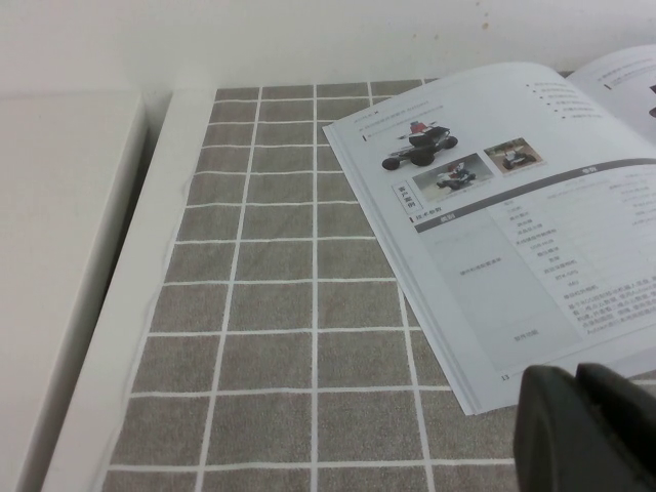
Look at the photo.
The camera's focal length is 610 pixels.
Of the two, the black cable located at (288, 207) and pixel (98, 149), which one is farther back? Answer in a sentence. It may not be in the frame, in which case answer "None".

None

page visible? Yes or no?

yes

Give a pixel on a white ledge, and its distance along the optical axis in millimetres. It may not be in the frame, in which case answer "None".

(62, 257), 383 millimeters

